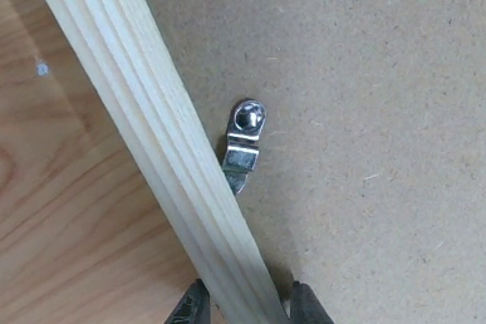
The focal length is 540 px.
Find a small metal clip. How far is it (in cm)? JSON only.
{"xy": [248, 113], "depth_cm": 12.6}
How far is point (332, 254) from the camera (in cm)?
15.7
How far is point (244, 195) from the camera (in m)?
0.137
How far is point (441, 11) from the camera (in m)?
0.130
